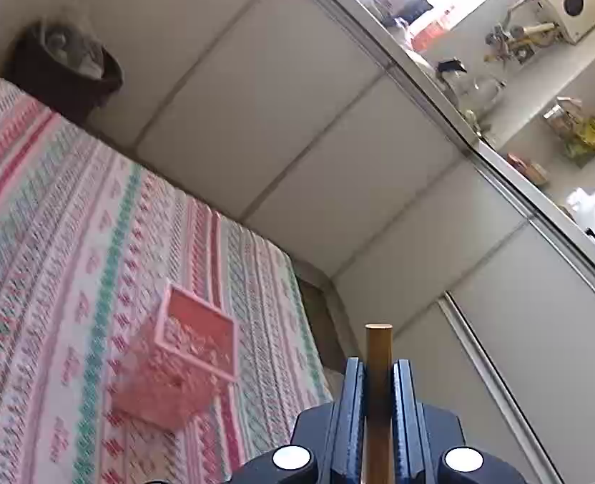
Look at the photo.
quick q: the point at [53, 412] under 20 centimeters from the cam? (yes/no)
no

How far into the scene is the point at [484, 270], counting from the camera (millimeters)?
1058 millimeters

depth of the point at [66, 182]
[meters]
0.485 meters

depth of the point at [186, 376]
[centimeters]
32.0 centimeters

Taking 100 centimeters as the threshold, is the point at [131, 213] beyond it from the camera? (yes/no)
no

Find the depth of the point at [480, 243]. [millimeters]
1113 millimeters

